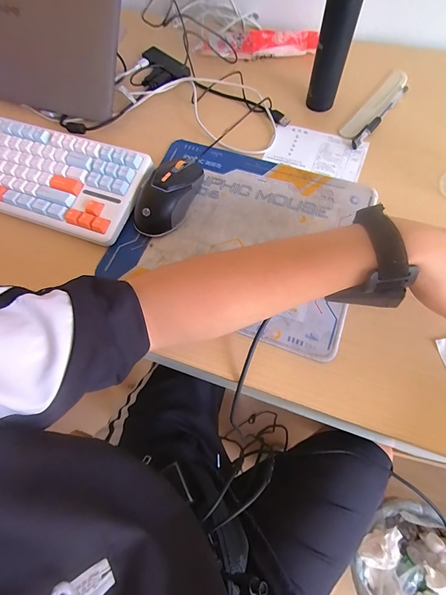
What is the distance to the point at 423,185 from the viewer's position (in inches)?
15.88

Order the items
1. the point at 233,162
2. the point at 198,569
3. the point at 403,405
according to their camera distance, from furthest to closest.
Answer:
1. the point at 233,162
2. the point at 403,405
3. the point at 198,569

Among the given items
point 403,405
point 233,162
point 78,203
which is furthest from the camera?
point 233,162

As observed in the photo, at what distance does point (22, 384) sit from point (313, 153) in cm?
43.5

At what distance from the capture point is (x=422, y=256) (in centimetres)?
21.8

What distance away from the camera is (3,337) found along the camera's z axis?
0.675 ft

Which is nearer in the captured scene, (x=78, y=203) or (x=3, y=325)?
(x=3, y=325)

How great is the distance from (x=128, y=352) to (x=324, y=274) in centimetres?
17.9

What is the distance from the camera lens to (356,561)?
659mm

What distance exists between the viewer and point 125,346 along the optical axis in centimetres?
25.9

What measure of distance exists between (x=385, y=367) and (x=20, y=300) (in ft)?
1.106

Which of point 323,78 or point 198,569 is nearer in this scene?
point 198,569

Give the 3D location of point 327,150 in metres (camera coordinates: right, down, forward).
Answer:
(0.149, -0.209, 0.427)

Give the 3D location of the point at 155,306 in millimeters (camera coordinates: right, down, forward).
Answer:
(-58, 8, 262)

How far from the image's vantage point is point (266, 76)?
0.524 metres

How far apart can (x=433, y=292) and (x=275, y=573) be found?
388 millimetres

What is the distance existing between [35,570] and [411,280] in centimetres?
31.0

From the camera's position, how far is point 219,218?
1.282ft

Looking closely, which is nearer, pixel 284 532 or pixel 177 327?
pixel 177 327

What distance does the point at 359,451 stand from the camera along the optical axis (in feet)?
1.457

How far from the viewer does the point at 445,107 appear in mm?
454

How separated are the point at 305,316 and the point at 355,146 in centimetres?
26.5

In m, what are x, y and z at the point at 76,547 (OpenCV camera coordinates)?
(-0.091, 0.156, 0.187)
